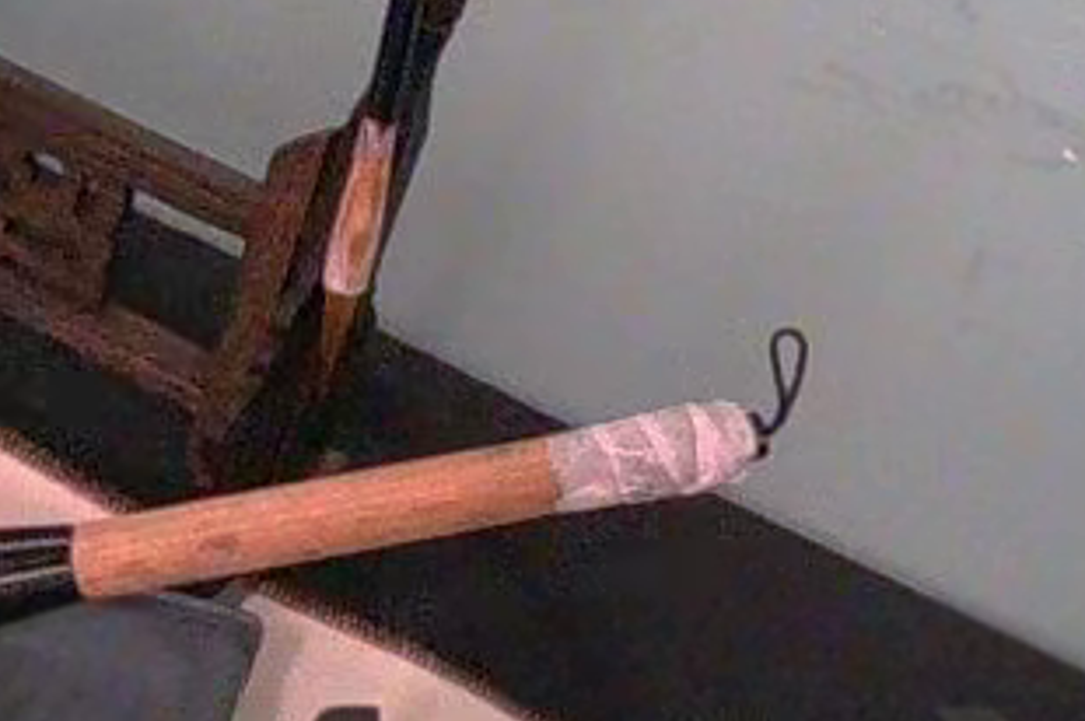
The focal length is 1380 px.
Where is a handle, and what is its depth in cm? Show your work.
Location: (670, 453)
Endpoints: (76, 569), (756, 435)
Apparent span = sqrt((756 - 76)**2 + (569 - 435)**2) = 693 px
Actual span ~ 11.2 cm
Distance from the camera = focal length * actual span / apparent span = 1380 * 11.2 / 693 = 22.3 cm
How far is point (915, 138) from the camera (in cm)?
42.3
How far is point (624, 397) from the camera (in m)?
0.478
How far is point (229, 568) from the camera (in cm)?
22.4
